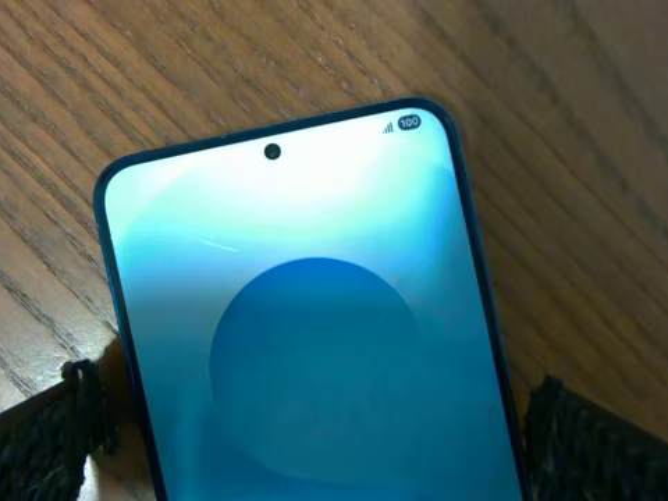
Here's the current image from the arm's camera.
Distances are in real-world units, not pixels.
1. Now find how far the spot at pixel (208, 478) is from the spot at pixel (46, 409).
3.4 cm
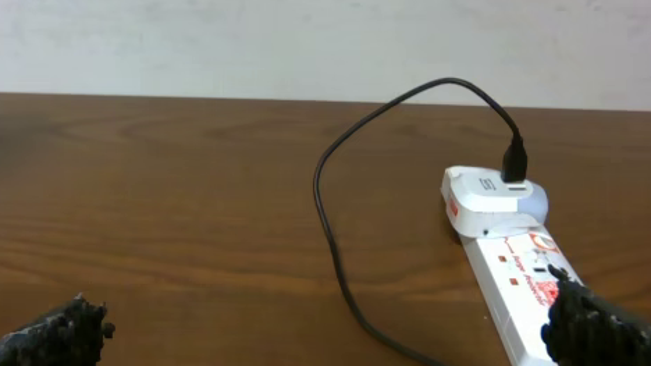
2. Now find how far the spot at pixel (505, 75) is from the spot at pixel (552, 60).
5.9 cm
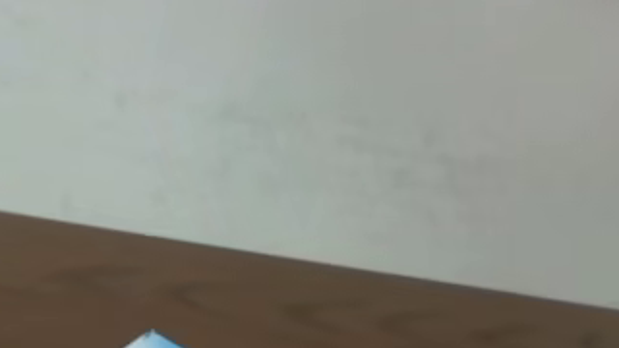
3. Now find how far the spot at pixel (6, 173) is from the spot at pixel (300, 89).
28.6 cm
